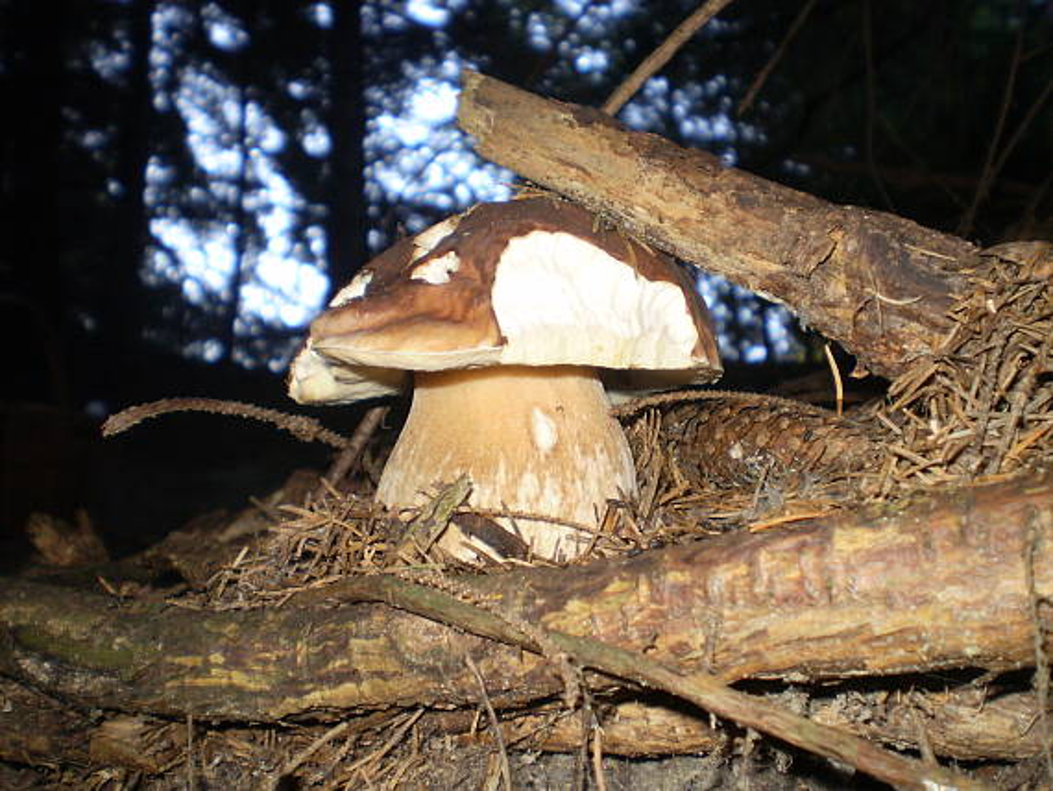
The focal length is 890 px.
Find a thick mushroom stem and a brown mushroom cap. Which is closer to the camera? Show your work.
Thick mushroom stem: pixel (514, 451), depth ≈ 25.3 cm
Brown mushroom cap: pixel (508, 305), depth ≈ 22.0 cm
Depths: 22.0 < 25.3
Answer: brown mushroom cap
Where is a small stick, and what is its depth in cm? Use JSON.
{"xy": [222, 407], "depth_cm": 26.2}
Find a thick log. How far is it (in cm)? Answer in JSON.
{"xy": [736, 224], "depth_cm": 23.4}
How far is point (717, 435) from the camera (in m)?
0.303
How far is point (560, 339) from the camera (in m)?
0.220
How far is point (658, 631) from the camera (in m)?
0.188
